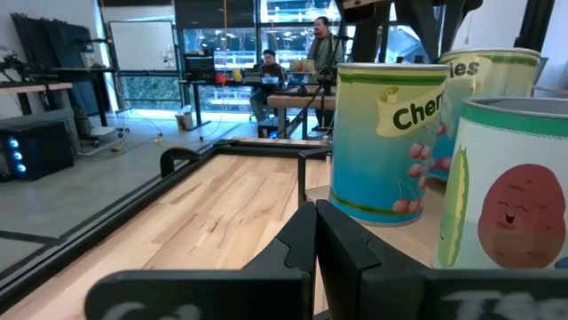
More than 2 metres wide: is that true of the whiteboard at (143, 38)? No.
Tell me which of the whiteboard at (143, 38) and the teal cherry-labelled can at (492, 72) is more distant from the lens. The whiteboard.
